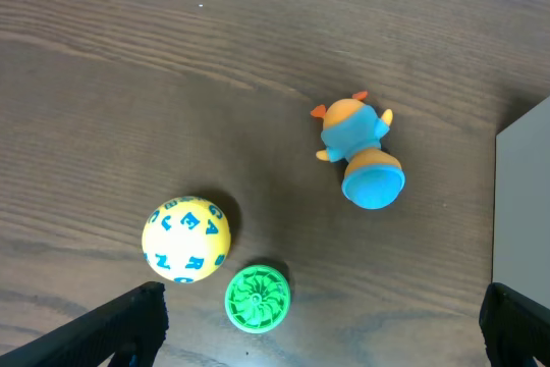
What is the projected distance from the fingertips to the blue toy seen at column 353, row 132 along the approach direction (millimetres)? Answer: about 209 millimetres
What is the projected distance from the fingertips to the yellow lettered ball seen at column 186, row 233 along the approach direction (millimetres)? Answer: about 124 millimetres
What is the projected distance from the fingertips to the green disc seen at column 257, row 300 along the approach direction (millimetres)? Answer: about 122 millimetres
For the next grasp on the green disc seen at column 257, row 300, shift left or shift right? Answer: left
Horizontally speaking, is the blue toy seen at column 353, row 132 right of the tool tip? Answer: yes
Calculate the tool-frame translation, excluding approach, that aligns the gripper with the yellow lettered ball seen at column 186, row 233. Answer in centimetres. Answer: 9.4 centimetres left, then 6.3 centimetres down
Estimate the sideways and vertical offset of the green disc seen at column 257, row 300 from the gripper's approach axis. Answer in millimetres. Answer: 48 millimetres left, then 123 millimetres down
